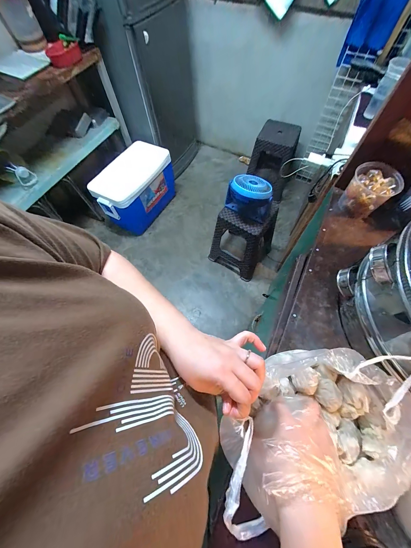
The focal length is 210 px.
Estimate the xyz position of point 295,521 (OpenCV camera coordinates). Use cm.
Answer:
(8.9, 24.3, 20.8)

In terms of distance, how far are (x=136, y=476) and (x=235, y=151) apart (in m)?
2.531

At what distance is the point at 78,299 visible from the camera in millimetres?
189

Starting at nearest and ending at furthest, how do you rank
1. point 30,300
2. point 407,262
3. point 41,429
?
point 41,429 < point 30,300 < point 407,262

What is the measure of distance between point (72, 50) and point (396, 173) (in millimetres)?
1703

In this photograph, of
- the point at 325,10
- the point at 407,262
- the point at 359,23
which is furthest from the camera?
the point at 325,10

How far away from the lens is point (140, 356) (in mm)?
211

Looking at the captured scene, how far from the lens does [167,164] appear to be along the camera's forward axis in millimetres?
1689

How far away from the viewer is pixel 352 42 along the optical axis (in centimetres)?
114.9

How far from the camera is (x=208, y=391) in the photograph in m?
0.268

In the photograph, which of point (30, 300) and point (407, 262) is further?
point (407, 262)

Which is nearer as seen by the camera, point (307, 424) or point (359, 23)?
point (307, 424)

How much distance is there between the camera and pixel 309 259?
57.1 cm

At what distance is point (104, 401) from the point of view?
0.169m

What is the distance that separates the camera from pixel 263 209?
114.0cm

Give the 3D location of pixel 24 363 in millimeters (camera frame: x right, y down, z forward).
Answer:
(-119, 59, 140)

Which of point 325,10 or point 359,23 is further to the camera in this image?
point 325,10

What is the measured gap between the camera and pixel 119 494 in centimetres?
14.0

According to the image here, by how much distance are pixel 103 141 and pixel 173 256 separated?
0.999 metres

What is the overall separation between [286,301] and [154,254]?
4.397 ft

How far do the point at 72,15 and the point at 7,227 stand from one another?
5.744ft

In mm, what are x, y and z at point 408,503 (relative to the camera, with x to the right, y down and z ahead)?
(299, 337, 313)

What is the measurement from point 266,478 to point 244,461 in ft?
0.084
